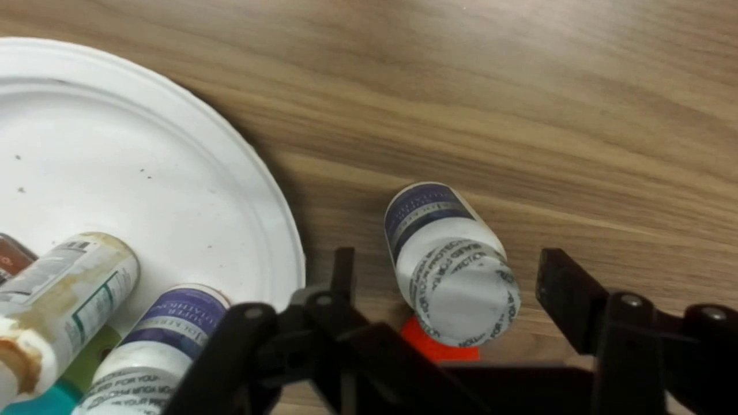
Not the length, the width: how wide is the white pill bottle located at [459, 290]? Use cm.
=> Around 4.4 centimeters.
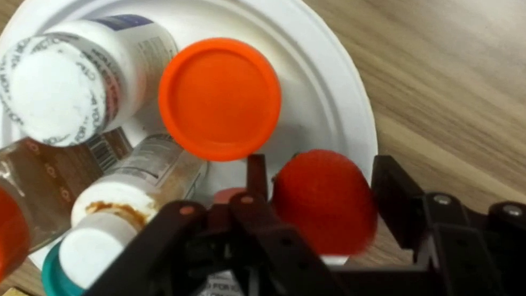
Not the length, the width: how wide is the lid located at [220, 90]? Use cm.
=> Around 4.9 centimeters.
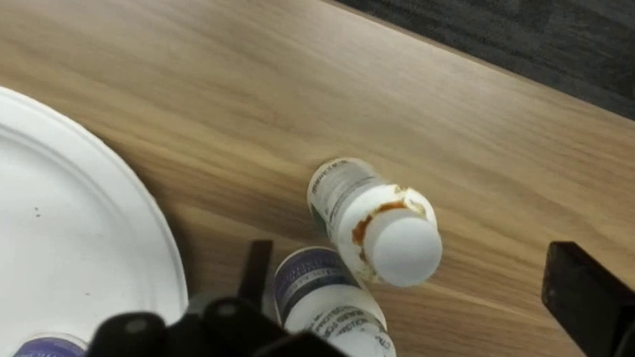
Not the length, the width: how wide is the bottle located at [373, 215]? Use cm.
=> Around 3.9 centimeters.
